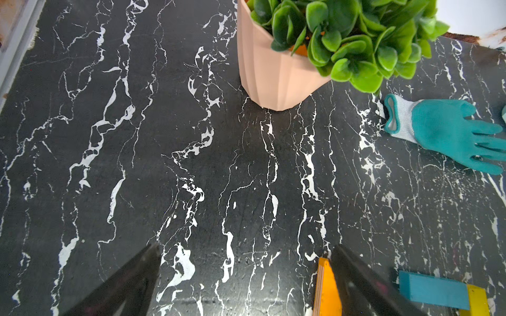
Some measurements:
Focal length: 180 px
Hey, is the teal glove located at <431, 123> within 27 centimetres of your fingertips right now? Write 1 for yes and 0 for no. 0
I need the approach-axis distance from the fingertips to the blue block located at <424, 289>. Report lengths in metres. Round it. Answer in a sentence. The approach depth from the fingertips to the blue block located at <424, 289> is about 0.07 metres.
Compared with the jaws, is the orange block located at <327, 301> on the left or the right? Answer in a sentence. To reach the orange block located at <327, 301>, the hand has to go right.
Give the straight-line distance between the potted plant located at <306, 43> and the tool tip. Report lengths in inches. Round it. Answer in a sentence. The gap between the jaw tips and the potted plant located at <306, 43> is about 5 inches.
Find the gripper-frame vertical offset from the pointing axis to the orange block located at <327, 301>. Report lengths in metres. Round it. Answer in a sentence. The TCP, moving up or down in gripper coordinates to center on the orange block located at <327, 301>, needs to go 0.15 metres down.
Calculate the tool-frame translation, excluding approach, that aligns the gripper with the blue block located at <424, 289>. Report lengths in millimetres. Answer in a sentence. Aligning the claw with the blue block located at <424, 289> in the gripper frame takes 229 millimetres right and 161 millimetres down.
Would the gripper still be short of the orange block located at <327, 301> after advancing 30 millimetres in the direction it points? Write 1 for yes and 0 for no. 1
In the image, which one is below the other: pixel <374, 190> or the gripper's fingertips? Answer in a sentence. In the image, the gripper's fingertips are below pixel <374, 190>.
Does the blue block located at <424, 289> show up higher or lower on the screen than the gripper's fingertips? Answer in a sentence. In the camera image, the blue block located at <424, 289> appears lower than the gripper's fingertips.
